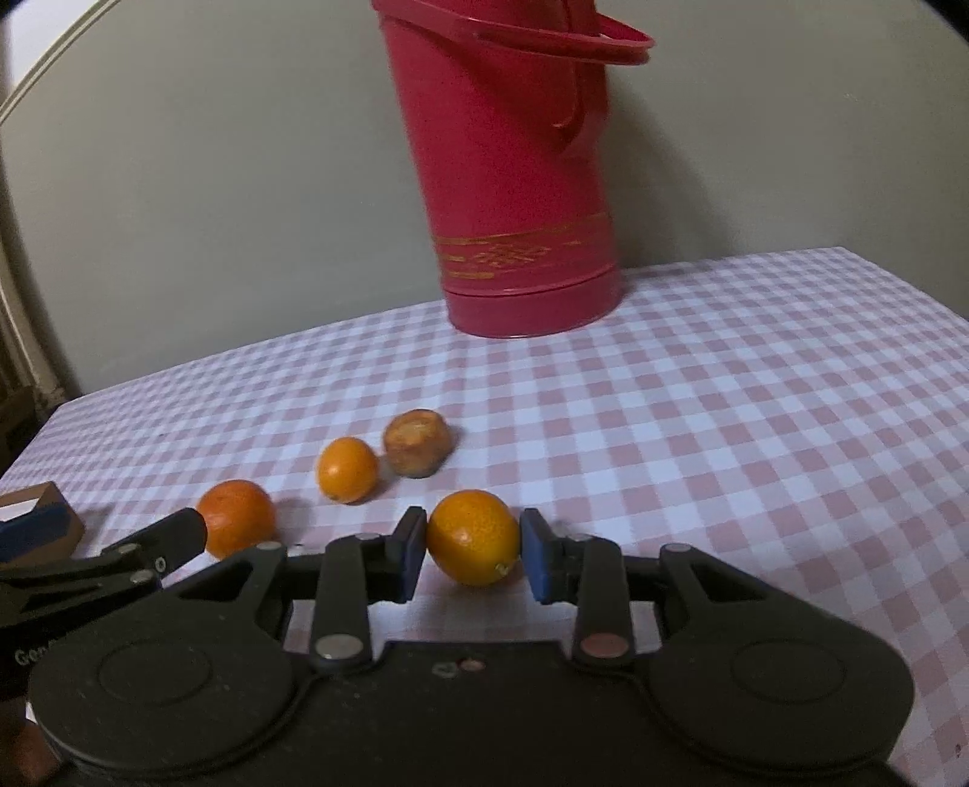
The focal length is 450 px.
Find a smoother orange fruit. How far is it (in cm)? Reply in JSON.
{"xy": [472, 531], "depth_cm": 12.9}
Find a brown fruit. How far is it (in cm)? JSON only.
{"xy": [418, 444], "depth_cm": 21.4}
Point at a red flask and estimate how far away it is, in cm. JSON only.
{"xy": [502, 97], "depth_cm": 23.5}
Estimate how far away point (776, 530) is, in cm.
14.4
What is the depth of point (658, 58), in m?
0.31
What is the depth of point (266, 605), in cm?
6.9
